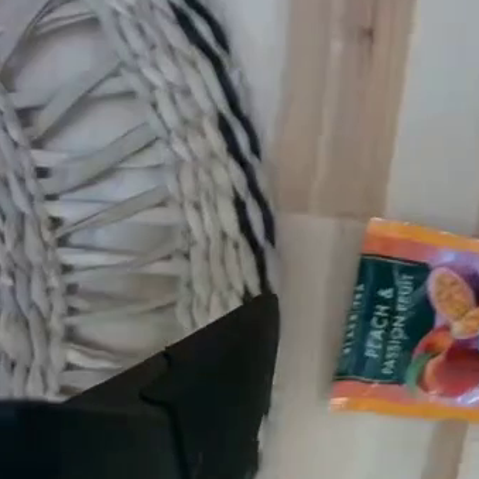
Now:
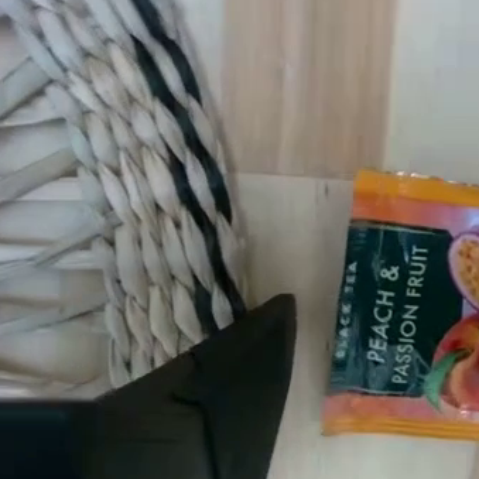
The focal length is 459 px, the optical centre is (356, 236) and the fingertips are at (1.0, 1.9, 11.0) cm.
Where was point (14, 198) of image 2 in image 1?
[120, 219]
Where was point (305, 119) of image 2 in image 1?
[332, 177]
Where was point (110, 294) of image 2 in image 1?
[182, 295]
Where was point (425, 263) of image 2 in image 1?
[411, 286]
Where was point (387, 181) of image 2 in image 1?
[389, 226]
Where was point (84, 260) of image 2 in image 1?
[165, 268]
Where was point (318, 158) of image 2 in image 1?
[338, 204]
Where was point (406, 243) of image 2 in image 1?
[398, 272]
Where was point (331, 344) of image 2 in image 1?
[340, 342]
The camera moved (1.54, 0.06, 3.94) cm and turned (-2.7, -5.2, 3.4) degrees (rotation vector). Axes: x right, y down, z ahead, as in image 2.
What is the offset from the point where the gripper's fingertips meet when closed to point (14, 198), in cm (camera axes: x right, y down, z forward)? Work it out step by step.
In image 1: (120, 219)
Lens distortion: small
Without the rotation = (120, 219) rotated by (2.7, 5.2, -3.4) degrees = (169, 211)
Parallax in x = 169 - 14 = 155 px
Pixels from centre = 169 - 356 = -187 px
Depth = (focal length * move right - pixels from centre * move ahead) / parallax = (459 * 1.54 - (-187) * 3.94) / 155 = (706.86 - (-736.78)) / 155 = 1443.64 / 155 = 9.3 cm
Right of the camera = (x - centre x) * depth / focal length = (14 - 356) * 9.3 / 459 = -6.9 cm
Down from the camera = (y - centre y) * depth / focal length = (198 - 236) * 9.3 / 459 = -0.8 cm
From the fingertips = (right, down, depth) - fingertips = (-6.9, -0.8, 9.3) - (1.0, 1.9, 11.0) = (-7.9, -2.7, -1.7) cm
If I closed now, would that point be between the fingertips? no
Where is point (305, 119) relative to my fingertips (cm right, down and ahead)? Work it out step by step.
In image 1: (332, 177)
Lens distortion: small
Without the rotation = (332, 177) rotated by (2.7, 5.2, -3.4) degrees = (370, 155)
Parallax in x = 370 - 305 = 65 px
Pixels from centre = 370 - 356 = 14 px
Depth = (focal length * move right - pixels from centre * move ahead) / parallax = (459 * 1.54 - 14 * 3.94) / 65 = (706.86 - 55.16) / 65 = 651.7 / 65 = 10.0 cm
Right of the camera = (x - centre x) * depth / focal length = (305 - 356) * 10.0 / 459 = -1.1 cm
Down from the camera = (y - centre y) * depth / focal length = (119 - 236) * 10.0 / 459 = -2.5 cm
From the fingertips = (right, down, depth) - fingertips = (-1.1, -2.5, 10.0) - (1.0, 1.9, 11.0) = (-2.1, -4.4, -1.0) cm
If I closed now, would that point be between the fingertips? no
